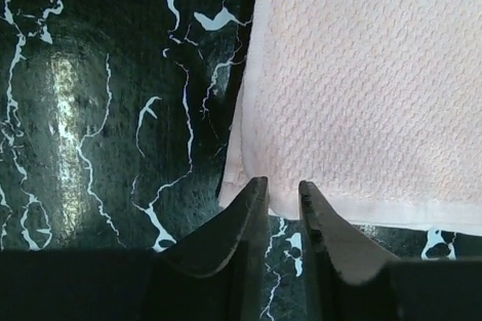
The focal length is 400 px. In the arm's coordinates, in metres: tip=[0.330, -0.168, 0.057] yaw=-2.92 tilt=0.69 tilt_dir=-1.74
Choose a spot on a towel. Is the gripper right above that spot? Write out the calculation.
Towel: pixel (429, 73)
Where the gripper would land: (258, 162)
Offset right in the image ≈ 0.087 m
Offset up in the image ≈ 0.041 m
Image right, in the arm's axes = (cos(yaw), sin(yaw)) = (cos(-2.92), sin(-2.92)) = (-0.976, -0.220)
Image up, in the arm's axes = (-sin(yaw), cos(yaw)) = (0.220, -0.976)
Move = offset right * image right + offset up * image up = 0.087 * (-0.976, -0.220) + 0.041 * (0.220, -0.976) = (-0.076, -0.059) m
Goal = tip + move = (0.330, -0.168) + (-0.076, -0.059) = (0.254, -0.227) m
Length of the move = sqrt((-0.076)^2 + (-0.059)^2) = 0.096 m
Lined up (within 0.02 m)? 0.096 >= 0.02, so no
